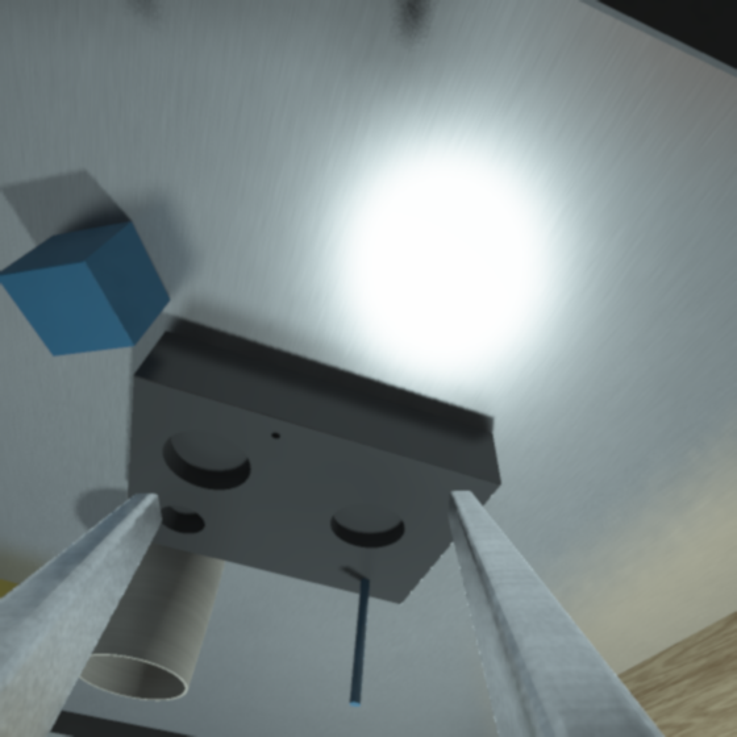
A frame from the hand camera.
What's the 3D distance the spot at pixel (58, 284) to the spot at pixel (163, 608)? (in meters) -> 0.204 meters
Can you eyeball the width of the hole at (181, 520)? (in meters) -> 0.028 meters
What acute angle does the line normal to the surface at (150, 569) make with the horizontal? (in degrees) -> 2 degrees
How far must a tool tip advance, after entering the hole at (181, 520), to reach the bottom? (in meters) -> 0.013 meters
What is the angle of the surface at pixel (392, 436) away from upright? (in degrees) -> 0 degrees
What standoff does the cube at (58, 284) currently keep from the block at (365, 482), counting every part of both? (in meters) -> 0.017 meters
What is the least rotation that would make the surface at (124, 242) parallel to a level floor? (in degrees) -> 90 degrees
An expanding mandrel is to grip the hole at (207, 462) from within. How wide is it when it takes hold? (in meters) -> 0.046 meters
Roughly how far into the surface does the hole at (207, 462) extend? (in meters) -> 0.011 meters
